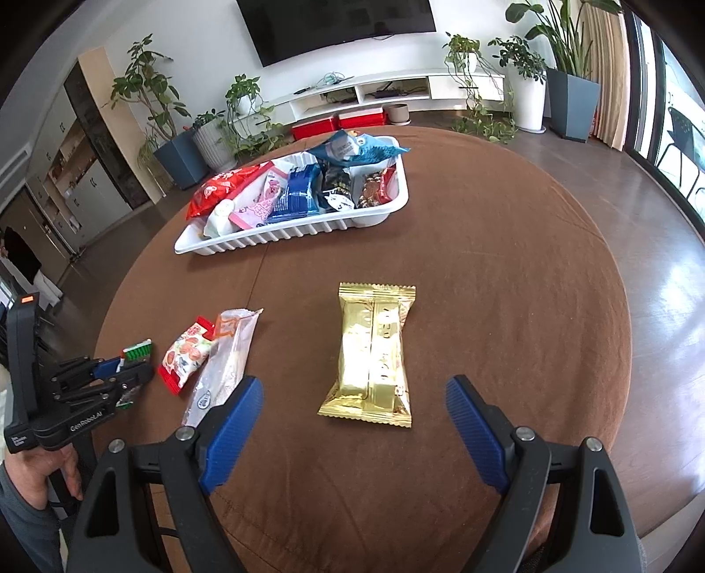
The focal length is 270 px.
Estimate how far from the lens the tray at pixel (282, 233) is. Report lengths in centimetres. Roughly 26.3 centimetres.
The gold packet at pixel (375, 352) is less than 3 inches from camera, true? No.
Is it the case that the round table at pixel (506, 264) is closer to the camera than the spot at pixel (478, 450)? No.
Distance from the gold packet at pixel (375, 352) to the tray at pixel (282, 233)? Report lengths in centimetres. Roughly 17.0 centimetres.
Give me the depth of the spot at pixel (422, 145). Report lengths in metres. Roughly 0.358 metres.
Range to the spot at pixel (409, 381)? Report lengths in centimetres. Roughly 16.0 centimetres.
